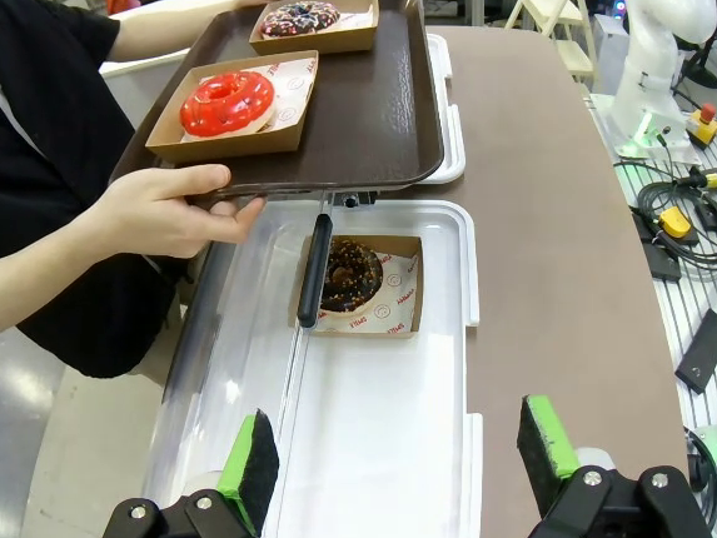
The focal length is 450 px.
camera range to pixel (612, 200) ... 58.6 centimetres
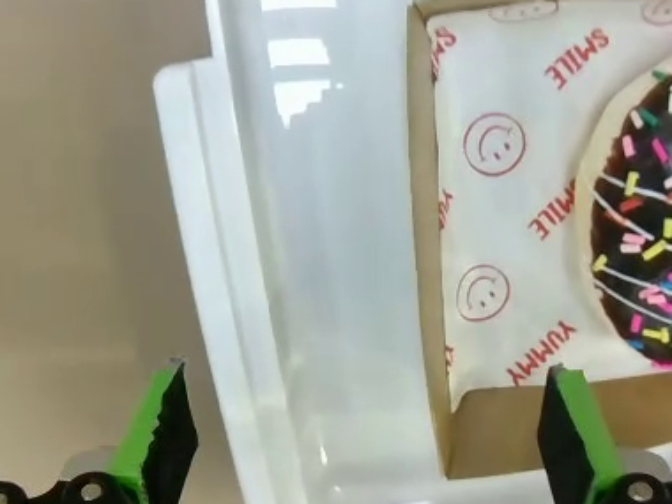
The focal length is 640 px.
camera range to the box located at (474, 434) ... 18.7 centimetres
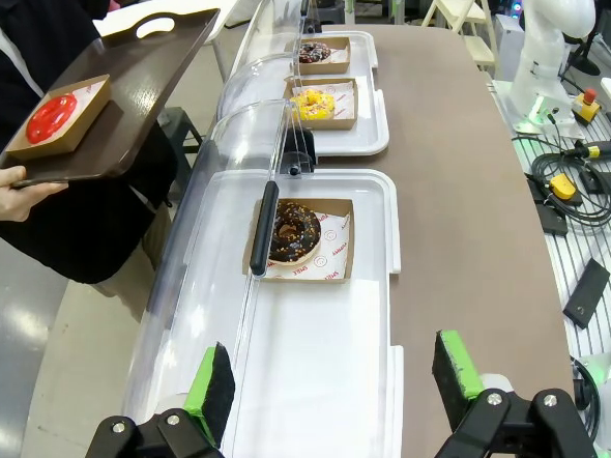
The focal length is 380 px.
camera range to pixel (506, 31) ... 172.9 centimetres
